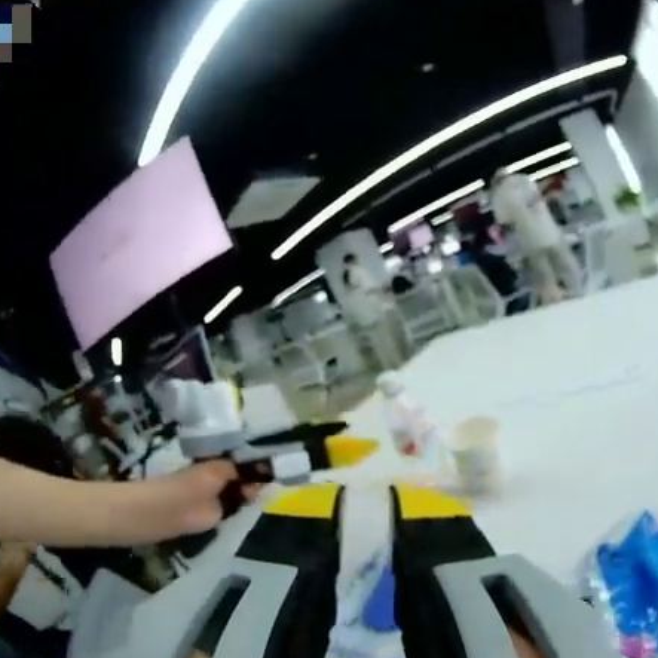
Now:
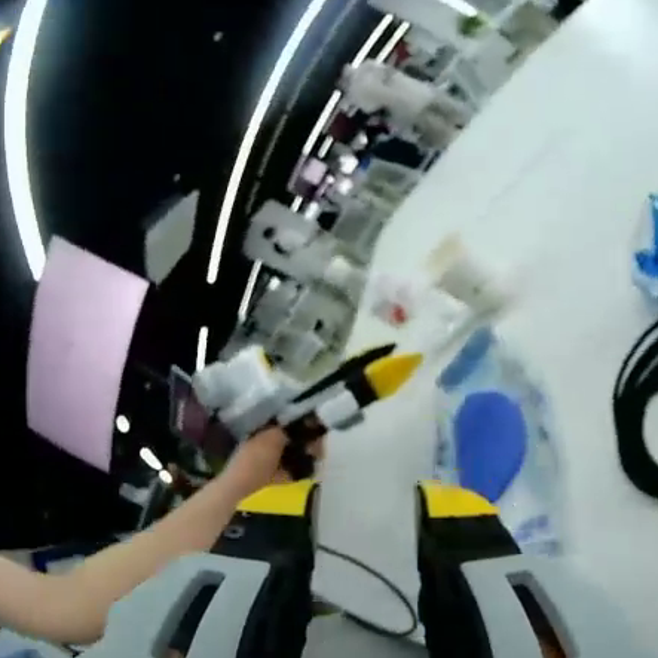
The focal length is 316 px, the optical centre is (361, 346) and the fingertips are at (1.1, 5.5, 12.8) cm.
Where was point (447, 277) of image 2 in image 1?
[465, 453]
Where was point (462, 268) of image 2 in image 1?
[481, 453]
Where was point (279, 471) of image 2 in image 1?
[215, 500]
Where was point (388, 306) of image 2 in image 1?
[405, 438]
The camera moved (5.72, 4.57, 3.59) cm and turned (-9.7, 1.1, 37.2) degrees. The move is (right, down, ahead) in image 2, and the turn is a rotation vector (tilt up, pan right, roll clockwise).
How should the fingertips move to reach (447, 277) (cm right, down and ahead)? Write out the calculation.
Same point in image 1: (465, 453)
Lens distortion: too large to triangulate
Estimated depth ≈ 30.9 cm
Right of the camera ≈ 8.8 cm
Down from the camera ≈ -7.1 cm
Offset = (right, down, depth) - fingertips = (8.8, -7.1, 30.9) - (1.1, 5.5, 12.8) = (7.7, -12.6, 18.1) cm
If I closed now, would that point be between the fingertips? no
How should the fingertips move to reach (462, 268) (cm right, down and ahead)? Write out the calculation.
Same point in image 1: (481, 453)
Lens distortion: too large to triangulate
Estimated depth ≈ 30.4 cm
Right of the camera ≈ 10.3 cm
Down from the camera ≈ -8.0 cm
Offset = (right, down, depth) - fingertips = (10.3, -8.0, 30.4) - (1.1, 5.5, 12.8) = (9.2, -13.5, 17.6) cm
If I closed now, would that point be between the fingertips? no
